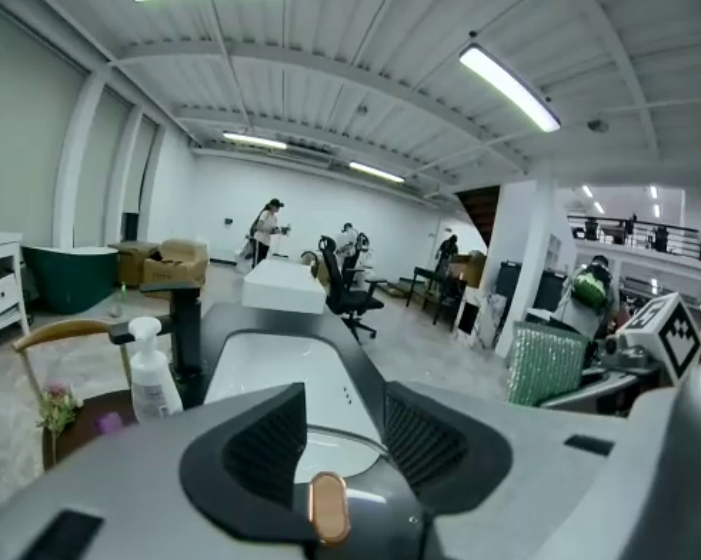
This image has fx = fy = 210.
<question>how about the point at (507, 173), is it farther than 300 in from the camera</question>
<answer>Nope</answer>
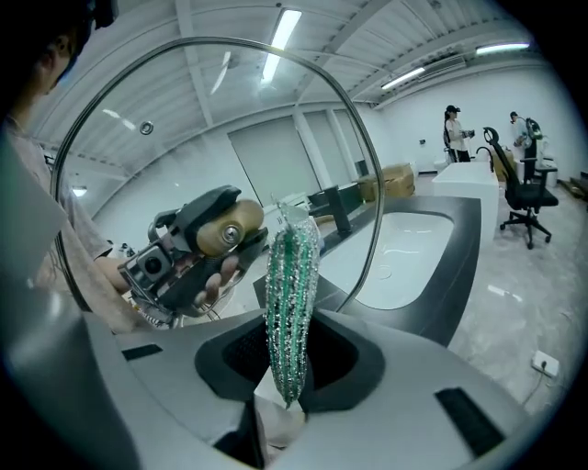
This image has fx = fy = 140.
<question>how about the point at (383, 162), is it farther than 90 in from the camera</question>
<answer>Yep</answer>
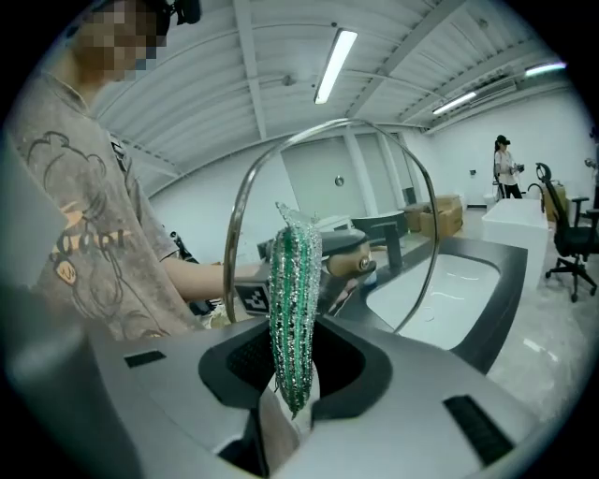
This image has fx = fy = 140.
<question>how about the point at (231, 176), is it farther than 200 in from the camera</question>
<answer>Nope</answer>
